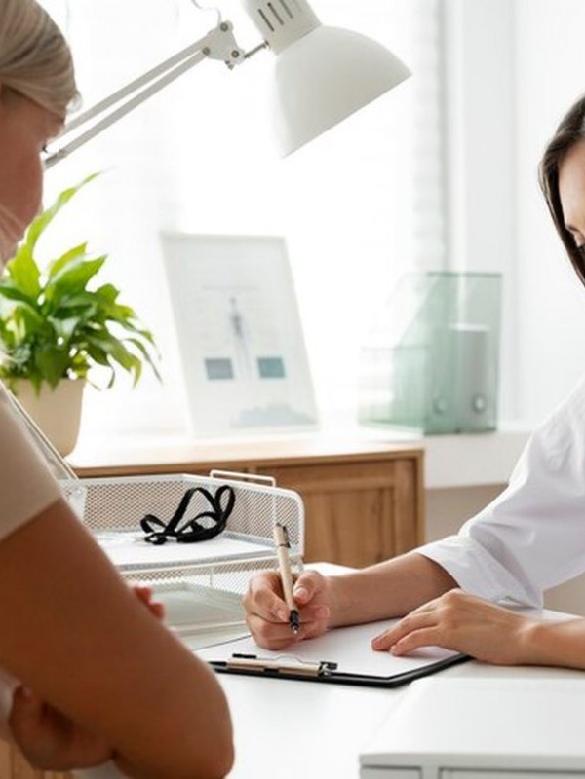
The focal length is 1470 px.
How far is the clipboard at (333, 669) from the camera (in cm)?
142.6
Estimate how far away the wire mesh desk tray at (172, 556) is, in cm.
165.8
